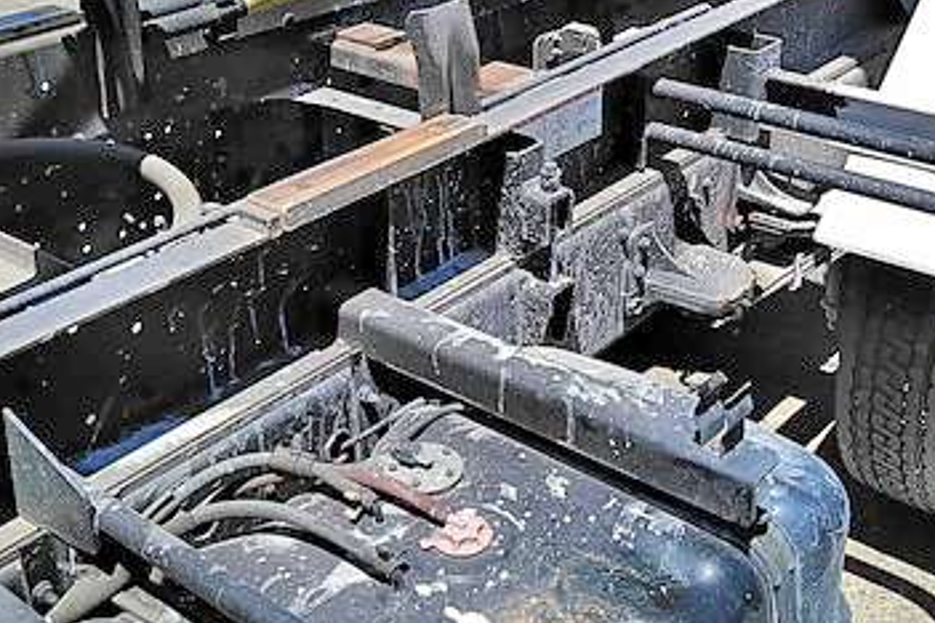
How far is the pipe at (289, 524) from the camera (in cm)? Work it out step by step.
Edges: (174, 516), (401, 567)
Actual size ≈ 18.7 cm
Size in pixels = sqrt((401 - 174)^2 + (567 - 516)^2) = 233 px
Focal length ≈ 1330 px
Distance = focal length * actual size / size in pixels = 1330 * 18.7 / 233 = 106.7 cm
